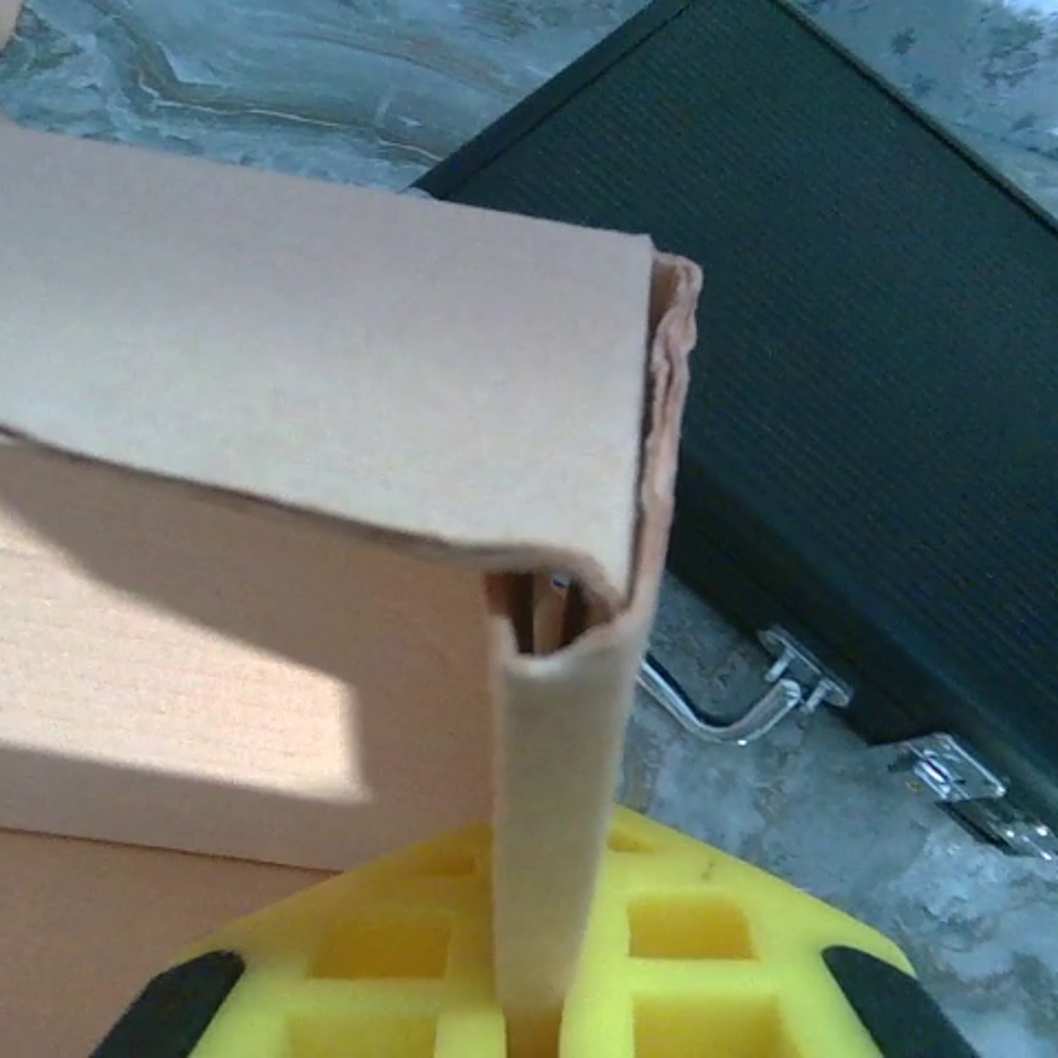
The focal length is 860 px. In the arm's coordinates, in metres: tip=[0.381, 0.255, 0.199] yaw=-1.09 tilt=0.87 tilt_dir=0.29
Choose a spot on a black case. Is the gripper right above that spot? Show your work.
Black case: pixel (951, 468)
Where the gripper would land: (422, 879)
Offset right in the image ~ 0.165 m
Offset up in the image ~ 0.119 m
Image right, in the arm's axes = (cos(yaw), sin(yaw)) = (cos(-1.09), sin(-1.09)) = (0.462, -0.887)
Image up, in the arm's axes = (-sin(yaw), cos(yaw)) = (0.887, 0.462)
Move = offset right * image right + offset up * image up = 0.165 * (0.462, -0.887) + 0.119 * (0.887, 0.462) = (0.182, -0.091) m
New position = tip + move = (0.381, 0.255) + (0.182, -0.091) = (0.563, 0.164) m
Distance to move = sqrt(0.182**2 + (-0.091)**2) = 0.203 m
Lined up (within 0.02 m)? 0.203 >= 0.02, so no
